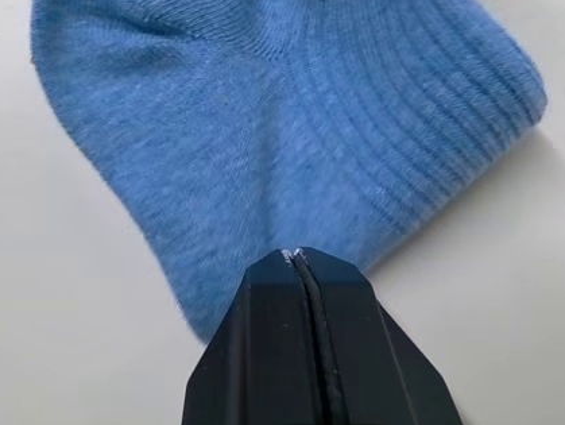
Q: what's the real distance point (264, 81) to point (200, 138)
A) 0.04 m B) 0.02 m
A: B
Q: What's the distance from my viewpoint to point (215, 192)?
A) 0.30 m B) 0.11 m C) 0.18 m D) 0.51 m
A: B
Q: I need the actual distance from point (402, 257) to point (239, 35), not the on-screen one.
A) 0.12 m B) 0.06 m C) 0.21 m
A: B
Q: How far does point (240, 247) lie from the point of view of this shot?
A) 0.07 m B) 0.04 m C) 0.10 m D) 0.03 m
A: C
